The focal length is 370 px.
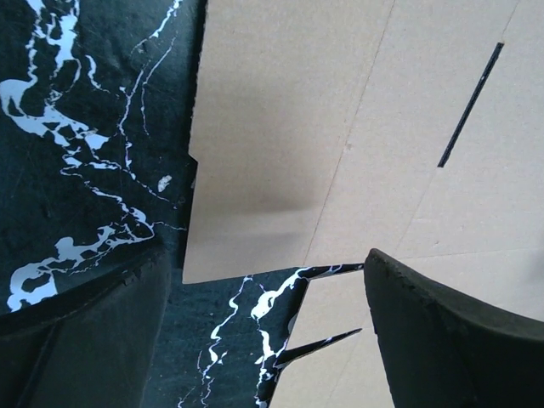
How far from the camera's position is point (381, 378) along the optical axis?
29.6 centimetres

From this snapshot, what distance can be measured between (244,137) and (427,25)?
0.269ft

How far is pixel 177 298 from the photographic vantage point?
17.0 centimetres

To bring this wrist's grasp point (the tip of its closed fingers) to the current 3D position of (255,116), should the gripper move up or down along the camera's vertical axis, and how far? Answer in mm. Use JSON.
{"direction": "up", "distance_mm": 51}

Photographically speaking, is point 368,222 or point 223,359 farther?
point 223,359

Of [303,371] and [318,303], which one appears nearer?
[318,303]

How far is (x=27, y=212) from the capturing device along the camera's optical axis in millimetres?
124

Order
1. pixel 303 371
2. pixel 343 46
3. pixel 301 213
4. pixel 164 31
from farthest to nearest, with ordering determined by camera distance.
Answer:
pixel 303 371 → pixel 301 213 → pixel 343 46 → pixel 164 31

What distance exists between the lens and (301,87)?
0.135 metres

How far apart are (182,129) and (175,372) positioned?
5.53 inches

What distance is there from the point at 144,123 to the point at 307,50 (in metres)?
0.061

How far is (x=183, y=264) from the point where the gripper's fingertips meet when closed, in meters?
0.038

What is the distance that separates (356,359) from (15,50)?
0.854ft

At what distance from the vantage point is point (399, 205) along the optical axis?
0.190m

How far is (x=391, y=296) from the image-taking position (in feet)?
0.370

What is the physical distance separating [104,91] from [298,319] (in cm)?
15.7

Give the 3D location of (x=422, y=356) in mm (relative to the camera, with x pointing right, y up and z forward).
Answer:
(37, -38, 90)

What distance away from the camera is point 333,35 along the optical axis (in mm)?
129

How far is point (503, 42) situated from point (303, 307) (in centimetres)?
16.0

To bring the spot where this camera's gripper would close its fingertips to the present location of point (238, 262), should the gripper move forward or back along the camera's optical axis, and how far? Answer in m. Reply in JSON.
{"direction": "forward", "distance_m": 0.022}

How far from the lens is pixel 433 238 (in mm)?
217

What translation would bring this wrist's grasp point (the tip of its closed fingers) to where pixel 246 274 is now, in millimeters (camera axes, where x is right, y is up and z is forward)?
(-10, -15, 28)

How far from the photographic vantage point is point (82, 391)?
7.9cm

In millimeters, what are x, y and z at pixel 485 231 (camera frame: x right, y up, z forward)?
(137, -18, 234)

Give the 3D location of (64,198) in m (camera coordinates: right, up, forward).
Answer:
(-0.072, 0.002, 0.126)

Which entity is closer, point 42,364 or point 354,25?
point 42,364

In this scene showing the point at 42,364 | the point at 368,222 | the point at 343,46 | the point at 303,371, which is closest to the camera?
the point at 42,364
